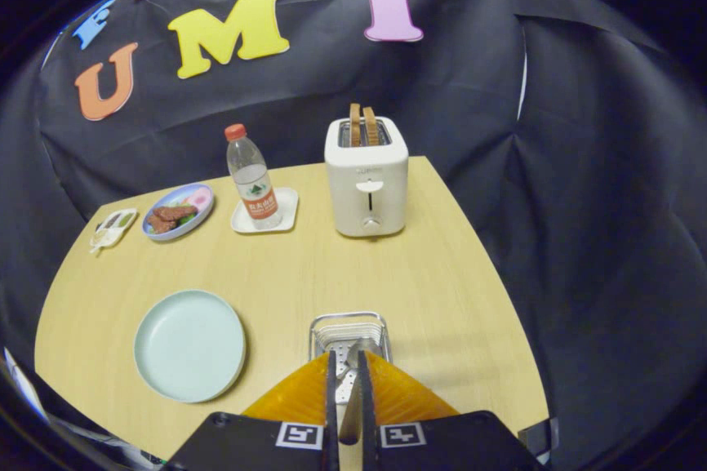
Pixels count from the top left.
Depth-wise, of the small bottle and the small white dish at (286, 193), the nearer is the small bottle.
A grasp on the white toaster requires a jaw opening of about 11.2 cm.
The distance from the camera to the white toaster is 34.8 cm.
